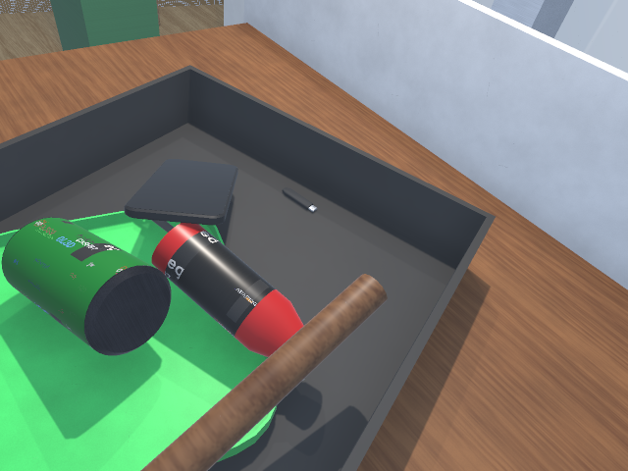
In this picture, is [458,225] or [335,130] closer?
[458,225]

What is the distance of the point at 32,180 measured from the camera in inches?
17.30

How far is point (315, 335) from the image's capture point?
28.1 cm

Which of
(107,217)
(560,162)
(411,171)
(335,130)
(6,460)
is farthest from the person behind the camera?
(335,130)

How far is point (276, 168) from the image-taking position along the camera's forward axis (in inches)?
21.78

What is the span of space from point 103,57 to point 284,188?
1.296 feet

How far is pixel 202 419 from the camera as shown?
25.6 centimetres

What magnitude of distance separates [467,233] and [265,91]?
1.285ft

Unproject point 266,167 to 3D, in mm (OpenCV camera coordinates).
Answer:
(-59, -84, 552)

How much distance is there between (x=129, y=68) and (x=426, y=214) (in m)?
0.501

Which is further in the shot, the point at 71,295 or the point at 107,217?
the point at 107,217

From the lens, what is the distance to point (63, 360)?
1.114 ft

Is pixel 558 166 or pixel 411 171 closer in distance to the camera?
pixel 558 166

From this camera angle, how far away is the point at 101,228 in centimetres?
43.5

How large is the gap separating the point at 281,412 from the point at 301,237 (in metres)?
0.189

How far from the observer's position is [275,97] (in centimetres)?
67.8

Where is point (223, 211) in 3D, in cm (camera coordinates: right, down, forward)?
(-7.3, -1.9, 35.9)

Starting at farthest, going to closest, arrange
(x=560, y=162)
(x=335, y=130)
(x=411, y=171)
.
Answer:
(x=335, y=130) → (x=411, y=171) → (x=560, y=162)

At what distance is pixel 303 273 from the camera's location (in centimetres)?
44.4

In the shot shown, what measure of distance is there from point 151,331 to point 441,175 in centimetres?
42.9

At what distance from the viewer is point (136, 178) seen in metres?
0.503

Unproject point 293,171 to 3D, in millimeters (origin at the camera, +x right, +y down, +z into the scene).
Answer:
(-24, -78, 545)

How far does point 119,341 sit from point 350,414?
0.596 ft
